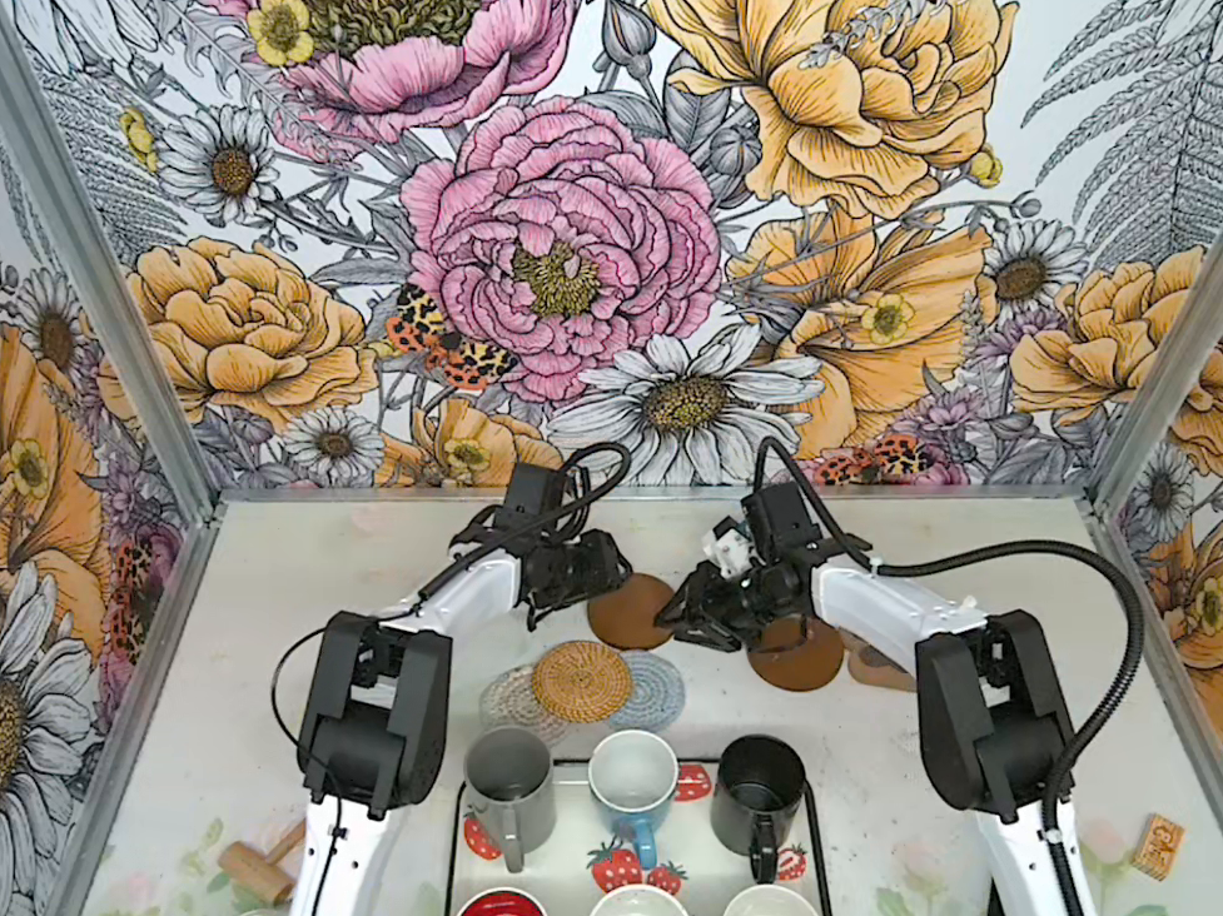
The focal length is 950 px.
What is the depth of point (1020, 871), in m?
0.67
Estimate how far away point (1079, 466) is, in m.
1.28
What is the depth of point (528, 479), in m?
0.94
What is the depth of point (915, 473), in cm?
128.3
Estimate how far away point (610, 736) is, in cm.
89.0
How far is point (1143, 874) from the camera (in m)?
0.91
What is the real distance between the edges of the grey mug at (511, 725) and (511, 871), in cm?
13.0
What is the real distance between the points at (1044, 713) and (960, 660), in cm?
7.5
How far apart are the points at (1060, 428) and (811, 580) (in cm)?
57.8
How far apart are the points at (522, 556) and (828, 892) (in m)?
0.42
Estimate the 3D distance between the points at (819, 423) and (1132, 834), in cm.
58.3
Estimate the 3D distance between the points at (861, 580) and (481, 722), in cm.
44.1
